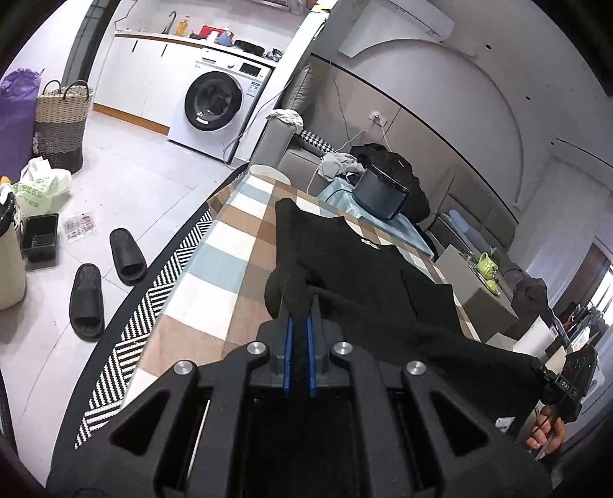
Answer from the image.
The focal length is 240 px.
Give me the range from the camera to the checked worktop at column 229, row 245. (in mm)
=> Around 343 mm.
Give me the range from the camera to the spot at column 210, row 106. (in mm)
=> Around 1917 mm.
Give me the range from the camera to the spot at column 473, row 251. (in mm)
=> Around 2060 mm.
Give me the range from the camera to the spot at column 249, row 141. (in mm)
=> Around 2158 mm.
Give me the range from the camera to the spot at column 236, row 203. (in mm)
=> Around 458 mm.
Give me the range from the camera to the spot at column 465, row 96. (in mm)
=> Around 2073 mm.
